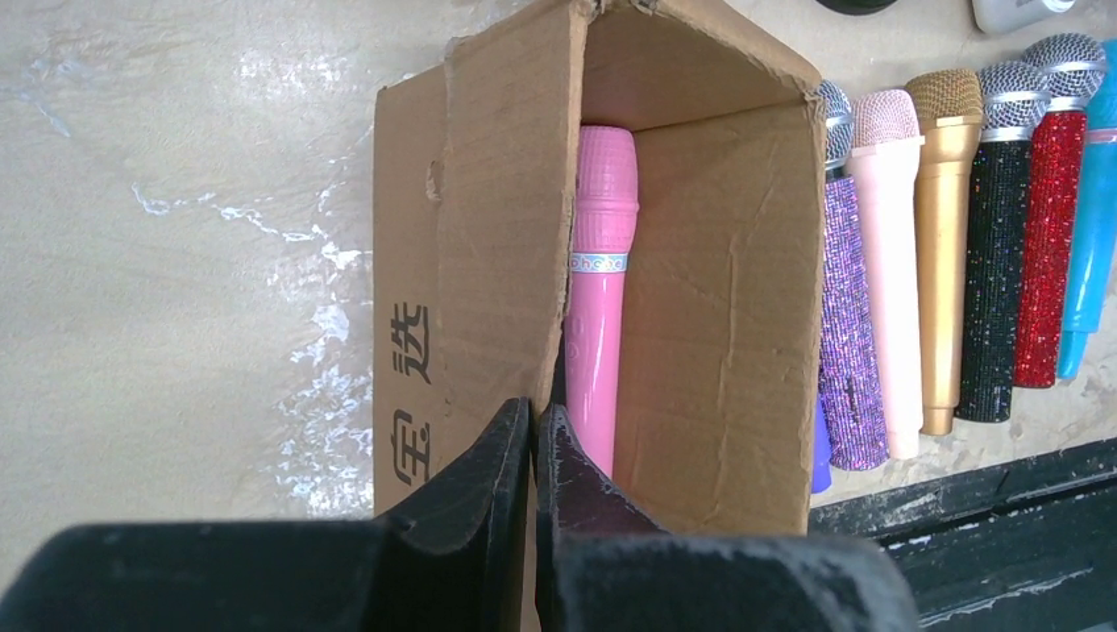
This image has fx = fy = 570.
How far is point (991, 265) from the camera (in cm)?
37.1
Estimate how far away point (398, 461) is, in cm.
22.3
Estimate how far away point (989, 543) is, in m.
0.432
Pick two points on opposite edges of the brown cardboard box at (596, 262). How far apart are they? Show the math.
Physical size ~ 17.9 cm
Opposite edges: (375, 257), (819, 269)
Size in the image = sqrt((819 - 375)**2 + (269 - 257)**2) = 444 px
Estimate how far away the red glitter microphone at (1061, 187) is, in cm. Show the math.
Physical size ~ 20.5 cm
Opposite edges: (1058, 350), (1064, 35)
Size in the image = sqrt((1064 - 1058)**2 + (350 - 35)**2) = 315 px
Depth = focal length * physical size / size in the image = 570 * 20.5 / 315 = 37.1 cm
